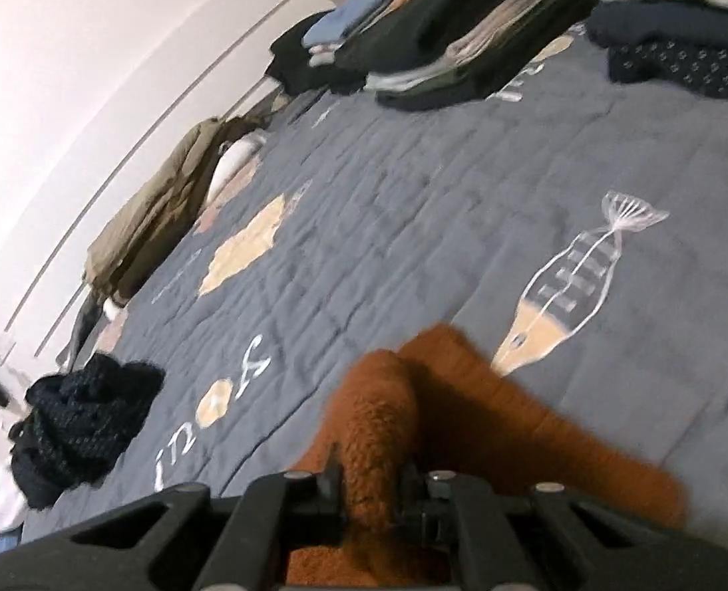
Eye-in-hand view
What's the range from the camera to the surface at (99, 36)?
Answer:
It's roughly 1.371m from the lens.
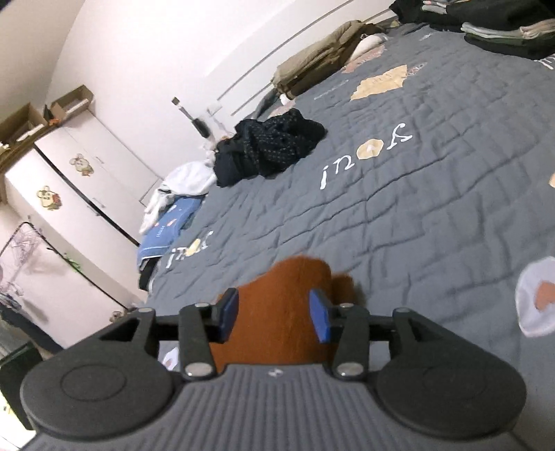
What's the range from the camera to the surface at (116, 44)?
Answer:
It's roughly 1.421m from the lens.
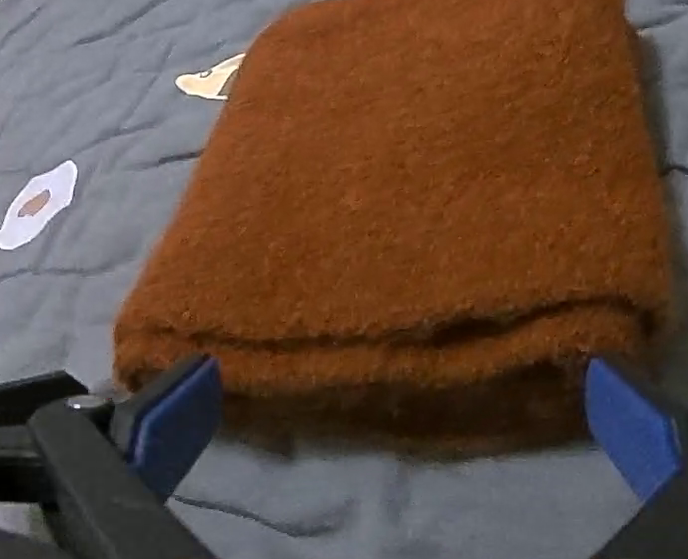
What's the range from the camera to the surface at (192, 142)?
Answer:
It's roughly 0.404m from the lens.
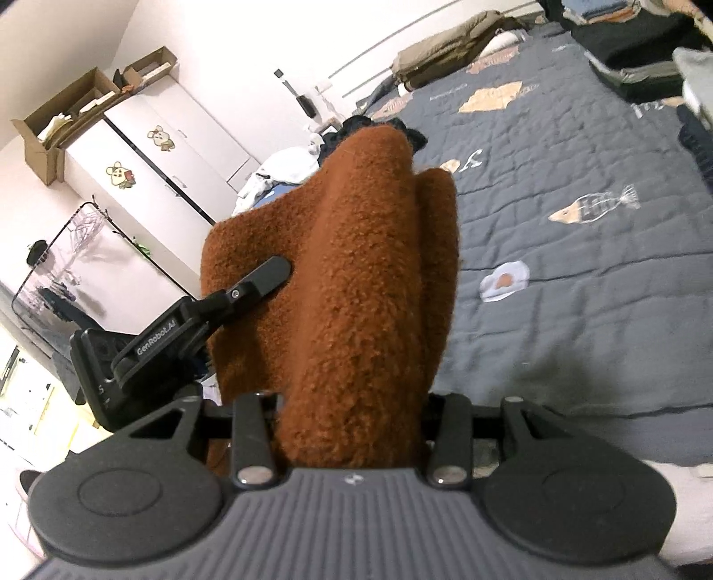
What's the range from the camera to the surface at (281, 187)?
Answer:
It's roughly 1.437m from the lens.
